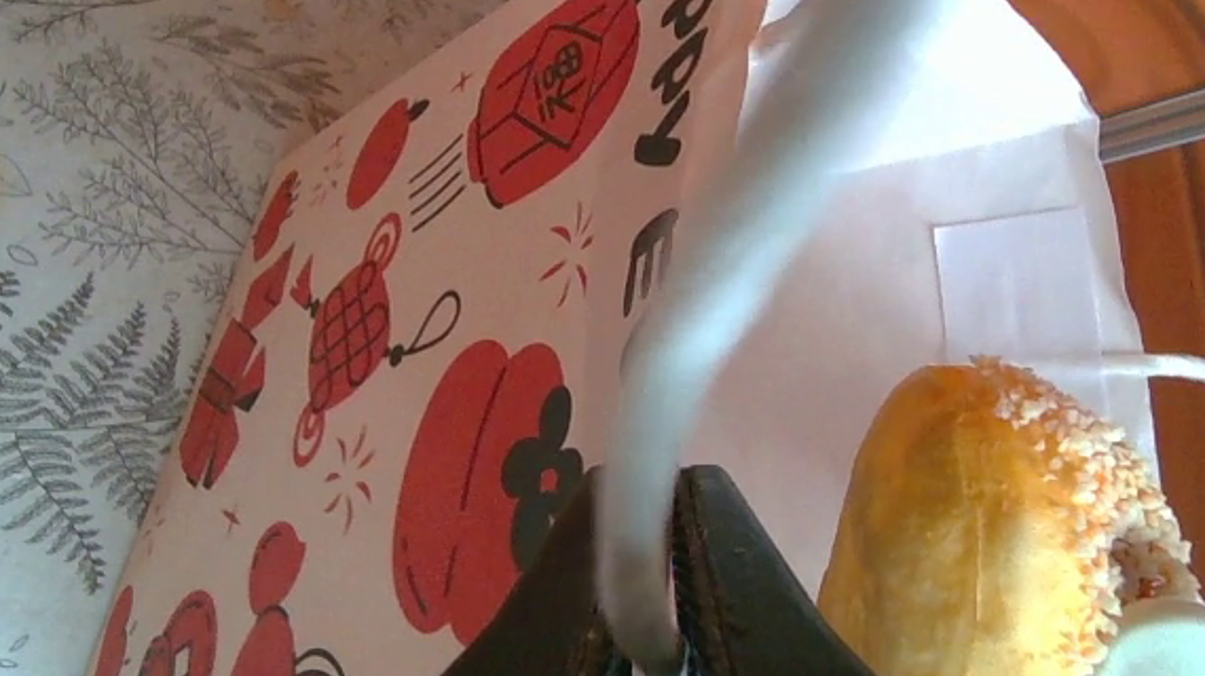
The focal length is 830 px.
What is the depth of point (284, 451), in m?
0.21
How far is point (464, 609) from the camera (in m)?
0.14
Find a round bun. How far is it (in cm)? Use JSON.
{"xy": [1003, 527], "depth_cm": 10.0}
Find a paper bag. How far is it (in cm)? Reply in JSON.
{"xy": [457, 256], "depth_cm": 18.7}
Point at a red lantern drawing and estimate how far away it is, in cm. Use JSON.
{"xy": [491, 474], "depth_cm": 14.9}
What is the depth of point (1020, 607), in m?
0.10
